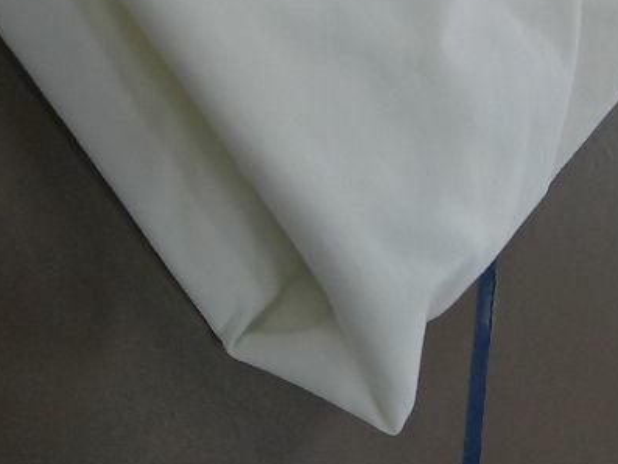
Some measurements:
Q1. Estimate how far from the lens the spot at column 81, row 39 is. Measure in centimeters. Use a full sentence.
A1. The camera is separated from the spot at column 81, row 39 by 18.6cm.

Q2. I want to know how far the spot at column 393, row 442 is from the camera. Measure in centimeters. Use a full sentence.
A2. From where the picture was taken, the spot at column 393, row 442 is about 27.1cm away.

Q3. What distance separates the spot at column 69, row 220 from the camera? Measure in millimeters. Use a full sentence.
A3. The spot at column 69, row 220 is at a depth of 194mm.

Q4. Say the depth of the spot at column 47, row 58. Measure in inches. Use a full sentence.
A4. The spot at column 47, row 58 has a depth from the camera of 7.2in.

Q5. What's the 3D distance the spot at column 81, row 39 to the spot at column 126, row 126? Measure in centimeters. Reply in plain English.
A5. Straight-line distance, the spot at column 81, row 39 to the spot at column 126, row 126: 2.5cm.

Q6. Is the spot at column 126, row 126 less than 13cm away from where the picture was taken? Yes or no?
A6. no

